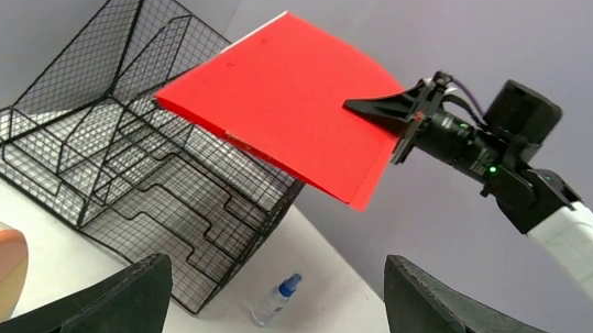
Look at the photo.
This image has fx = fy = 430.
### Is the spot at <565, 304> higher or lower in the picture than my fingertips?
In the picture, the spot at <565, 304> appears lower than the fingertips.

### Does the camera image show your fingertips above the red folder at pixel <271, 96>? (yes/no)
No.

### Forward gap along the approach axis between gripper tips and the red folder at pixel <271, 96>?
Something like 13.7 in.

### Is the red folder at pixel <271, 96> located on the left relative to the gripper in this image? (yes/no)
yes

